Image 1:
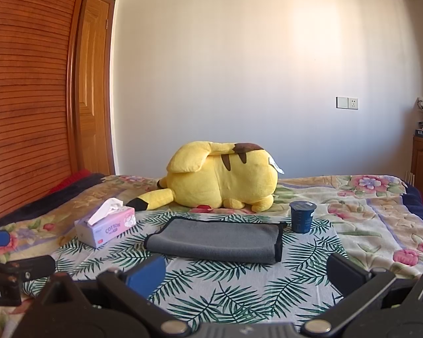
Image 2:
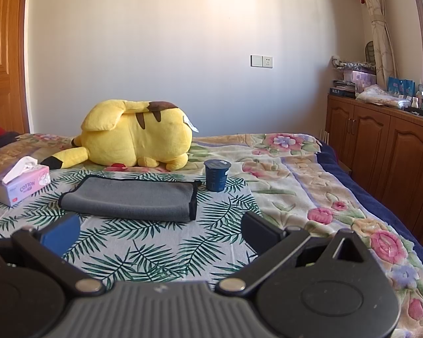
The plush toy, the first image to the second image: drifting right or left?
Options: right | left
left
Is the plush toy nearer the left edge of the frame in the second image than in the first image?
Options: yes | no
yes
